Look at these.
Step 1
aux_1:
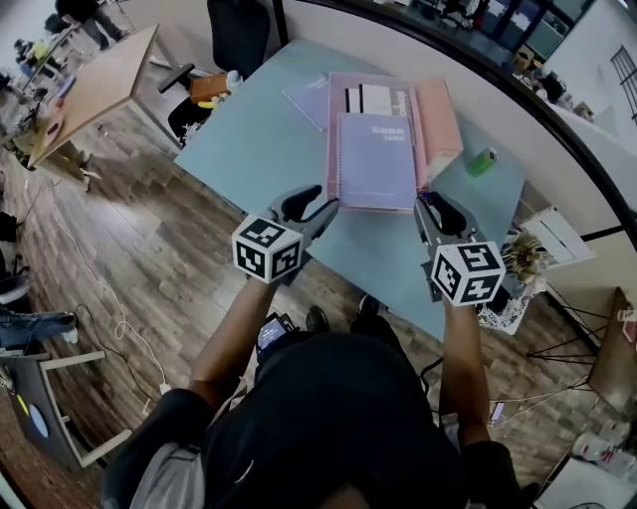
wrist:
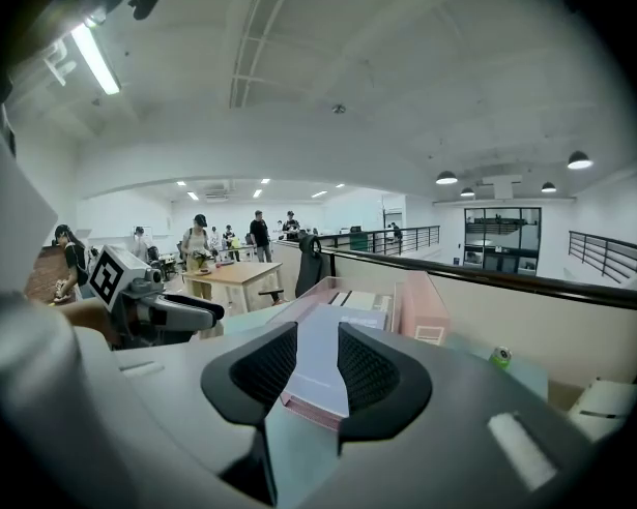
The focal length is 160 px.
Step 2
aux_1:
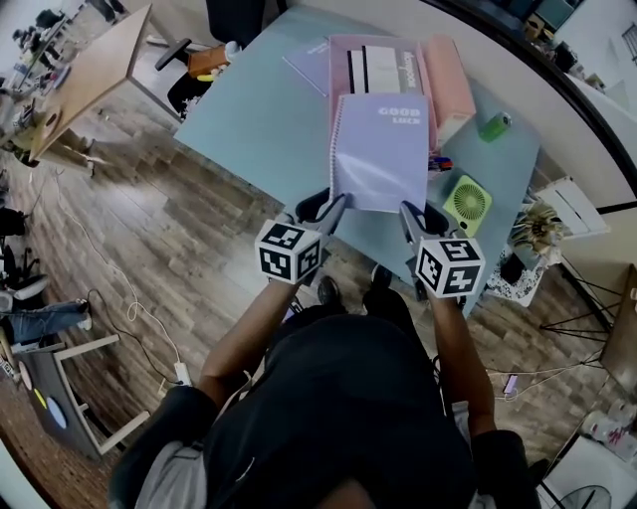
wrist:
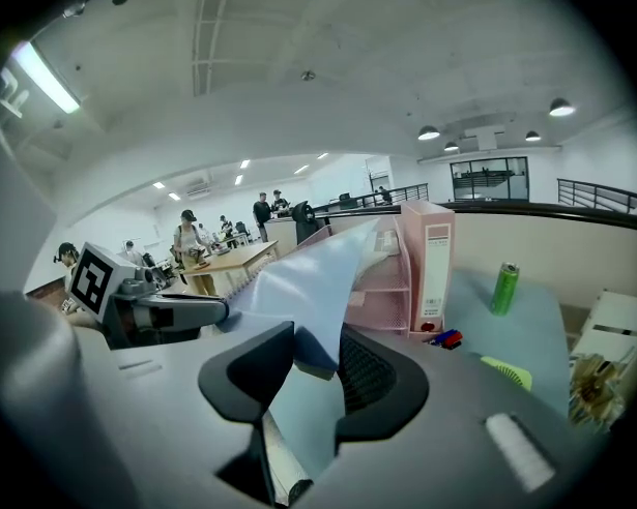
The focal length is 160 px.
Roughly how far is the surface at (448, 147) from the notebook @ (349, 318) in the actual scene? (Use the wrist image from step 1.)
I get 4.66 meters.
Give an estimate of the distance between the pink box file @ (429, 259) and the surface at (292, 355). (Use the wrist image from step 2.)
Around 0.26 meters.
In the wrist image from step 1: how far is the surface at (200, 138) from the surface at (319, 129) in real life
Straight line: 2.13 meters.
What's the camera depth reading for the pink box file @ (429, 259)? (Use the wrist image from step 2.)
Looks like 0.24 meters.
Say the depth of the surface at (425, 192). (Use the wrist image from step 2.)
Maybe 5.32 meters.
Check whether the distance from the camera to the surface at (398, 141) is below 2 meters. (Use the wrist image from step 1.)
No
